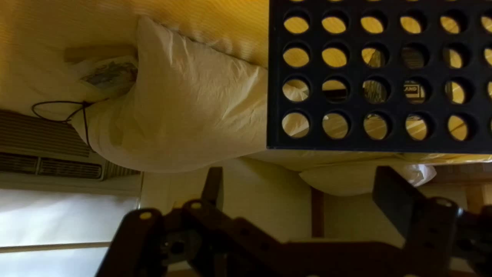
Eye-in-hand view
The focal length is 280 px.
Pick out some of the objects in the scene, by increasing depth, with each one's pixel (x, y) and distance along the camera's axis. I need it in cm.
- black perforated plate: [396, 75]; 24.2 cm
- yellow blanket: [35, 35]; 48.9 cm
- white pillow: [191, 105]; 50.4 cm
- air conditioner: [29, 145]; 106.4 cm
- white pillow: [346, 179]; 160.3 cm

